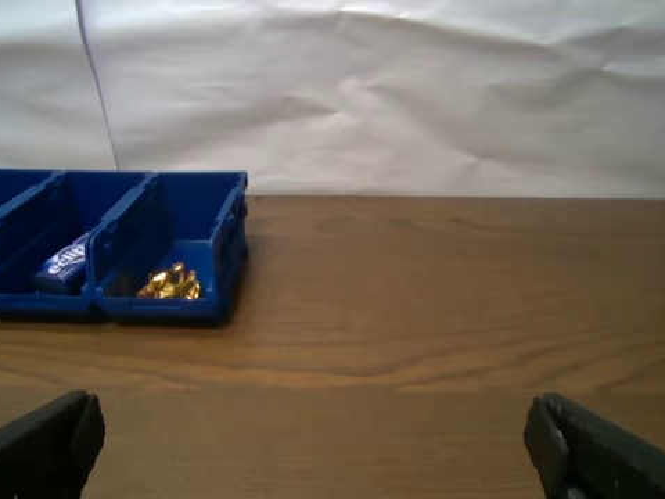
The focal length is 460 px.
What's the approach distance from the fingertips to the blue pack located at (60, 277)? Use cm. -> approx. 24.0 cm
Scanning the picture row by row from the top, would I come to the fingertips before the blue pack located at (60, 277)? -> no
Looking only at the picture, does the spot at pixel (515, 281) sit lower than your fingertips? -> no
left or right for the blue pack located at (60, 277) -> left
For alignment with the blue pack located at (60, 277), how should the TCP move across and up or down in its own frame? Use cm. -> 21.9 cm left, 12.0 cm down
